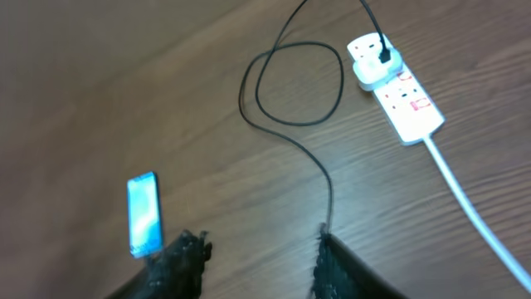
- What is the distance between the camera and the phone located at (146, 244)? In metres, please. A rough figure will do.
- Approximately 0.52 metres.
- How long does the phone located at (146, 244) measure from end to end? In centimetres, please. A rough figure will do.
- It measures roughly 16 centimetres.
